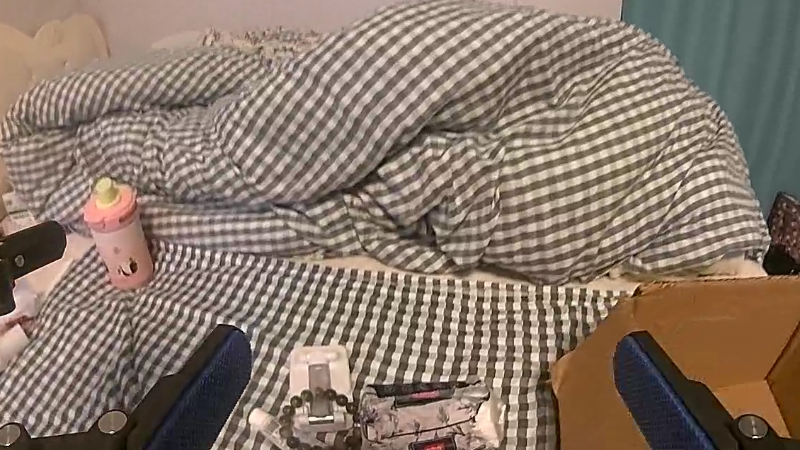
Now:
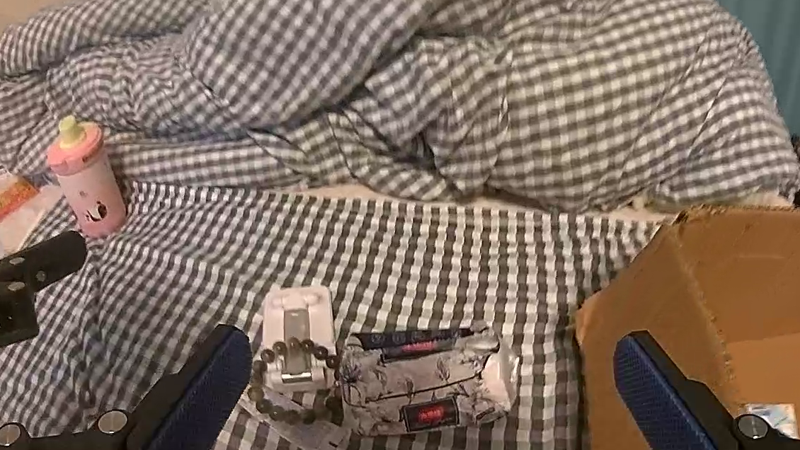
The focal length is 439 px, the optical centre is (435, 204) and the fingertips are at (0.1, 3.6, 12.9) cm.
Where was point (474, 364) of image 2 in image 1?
[469, 410]
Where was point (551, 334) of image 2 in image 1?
[533, 386]
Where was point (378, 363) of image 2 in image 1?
[391, 408]
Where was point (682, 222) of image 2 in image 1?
[637, 296]
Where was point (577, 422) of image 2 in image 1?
out of view
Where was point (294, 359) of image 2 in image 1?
[319, 404]
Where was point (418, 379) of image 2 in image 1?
[423, 421]
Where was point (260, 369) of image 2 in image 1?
[289, 413]
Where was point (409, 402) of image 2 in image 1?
[416, 439]
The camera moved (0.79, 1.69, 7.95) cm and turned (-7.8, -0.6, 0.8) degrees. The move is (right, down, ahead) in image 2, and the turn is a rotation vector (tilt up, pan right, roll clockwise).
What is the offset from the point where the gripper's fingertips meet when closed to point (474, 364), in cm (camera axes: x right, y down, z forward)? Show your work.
Same point in image 1: (469, 410)
Lens distortion: too large to triangulate
Depth ≈ 31.1 cm
Right of the camera ≈ 3.0 cm
Down from the camera ≈ 12.0 cm
Offset = (right, down, depth) - fingertips = (3.0, 12.0, 31.1) - (0.1, 3.6, 12.9) = (2.9, 8.4, 18.2) cm
Between the fingers? no
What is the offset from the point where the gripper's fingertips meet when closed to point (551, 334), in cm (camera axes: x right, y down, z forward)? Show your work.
Same point in image 1: (533, 386)
Lens distortion: too large to triangulate
Depth ≈ 36.0 cm
Right of the camera ≈ 10.1 cm
Down from the camera ≈ 11.3 cm
Offset = (right, down, depth) - fingertips = (10.1, 11.3, 36.0) - (0.1, 3.6, 12.9) = (10.0, 7.7, 23.1) cm
Between the fingers? no
